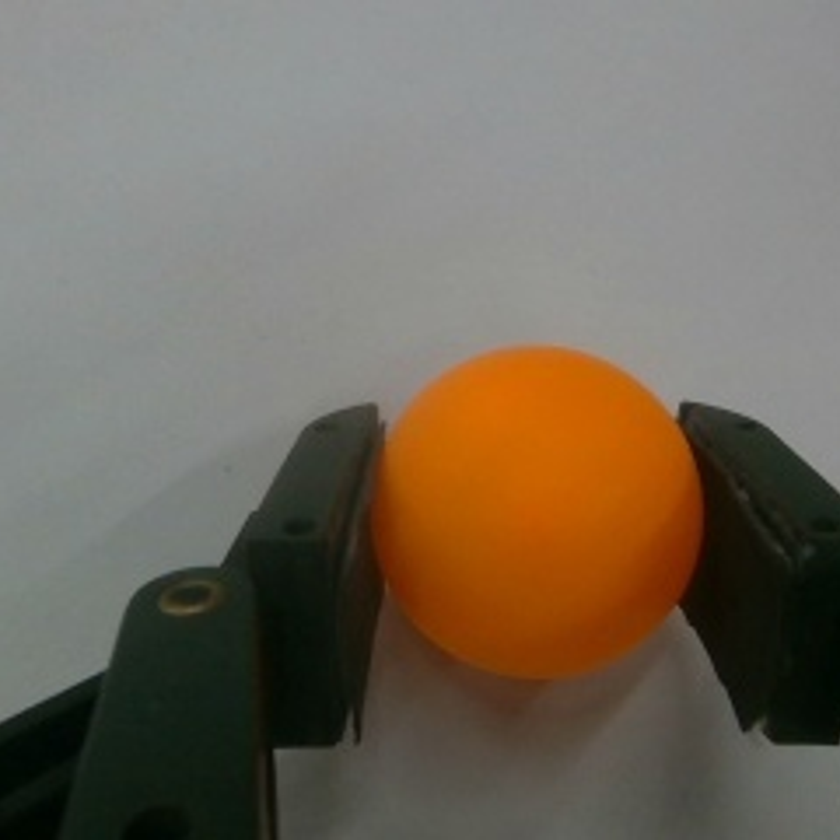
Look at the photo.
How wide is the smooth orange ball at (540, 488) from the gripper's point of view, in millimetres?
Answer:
About 32 millimetres.
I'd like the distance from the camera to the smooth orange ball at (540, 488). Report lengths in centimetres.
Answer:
It's about 6.7 centimetres away.
